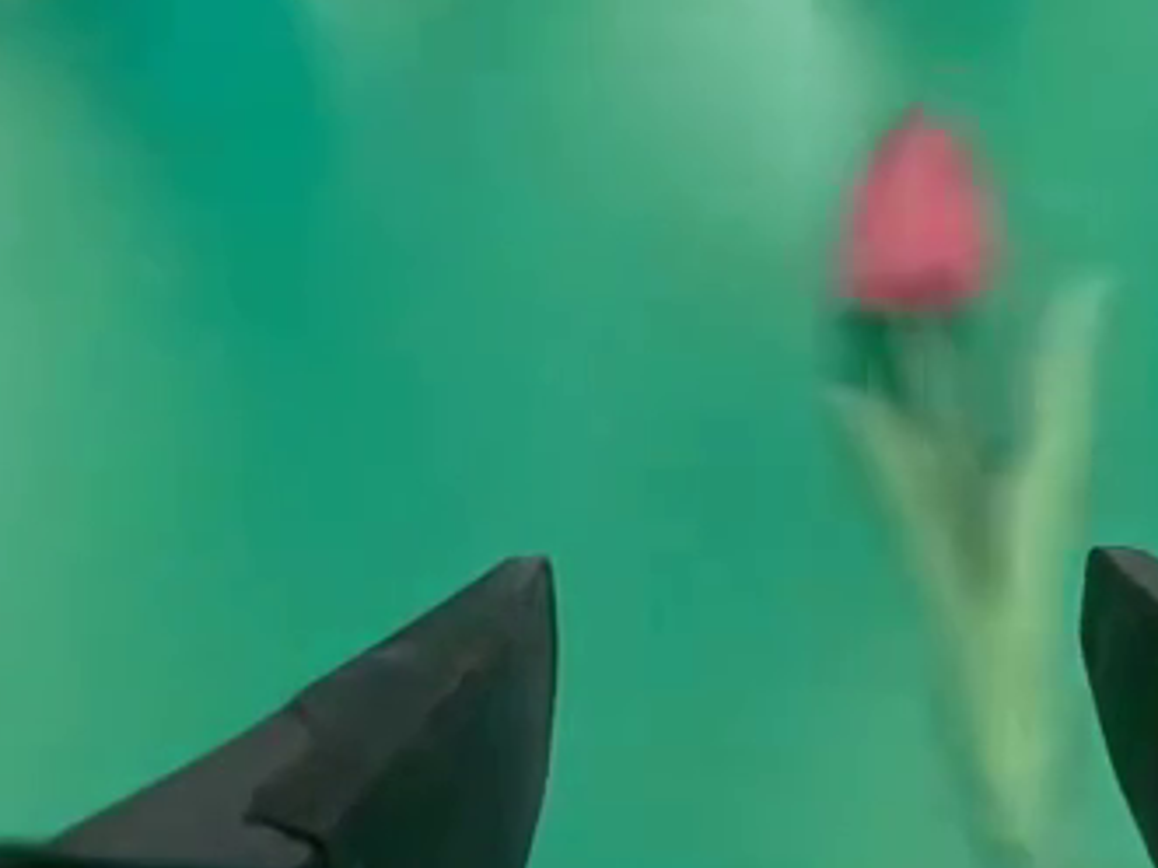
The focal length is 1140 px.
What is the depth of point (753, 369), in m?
0.26
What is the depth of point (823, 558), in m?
0.23
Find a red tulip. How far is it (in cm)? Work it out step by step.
Location: (914, 267)
Endpoints: (851, 213), (991, 213)
Size in pixels = 991 - 851 = 140 px
Real size ≈ 3.4 cm
Distance from the camera = focal length × real size / size in pixels = 1140 × 3.4 / 140 = 27.7 cm
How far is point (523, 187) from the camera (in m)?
0.29
